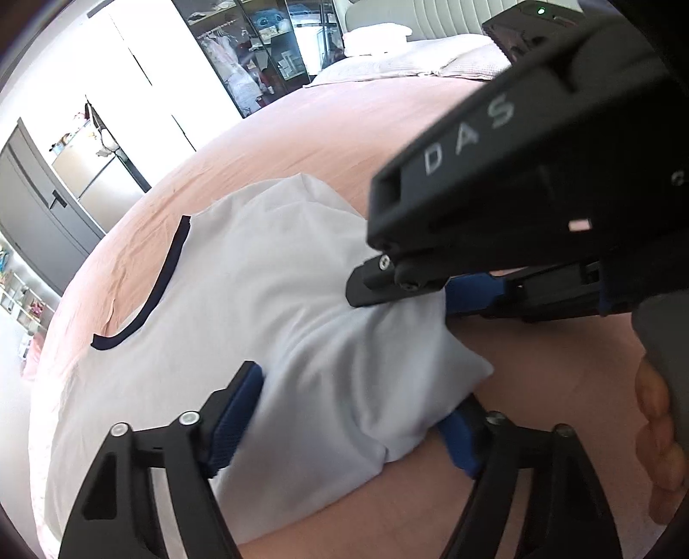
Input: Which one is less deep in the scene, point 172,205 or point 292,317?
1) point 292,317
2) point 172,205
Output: 1)
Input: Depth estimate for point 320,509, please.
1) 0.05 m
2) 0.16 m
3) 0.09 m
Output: 3)
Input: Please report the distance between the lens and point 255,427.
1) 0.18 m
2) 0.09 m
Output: 2)
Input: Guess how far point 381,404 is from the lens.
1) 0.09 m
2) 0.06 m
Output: 1)
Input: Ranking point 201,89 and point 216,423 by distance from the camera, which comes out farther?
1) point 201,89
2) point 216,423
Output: 1)
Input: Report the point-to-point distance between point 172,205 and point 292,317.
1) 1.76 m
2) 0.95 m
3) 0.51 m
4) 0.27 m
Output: 3)
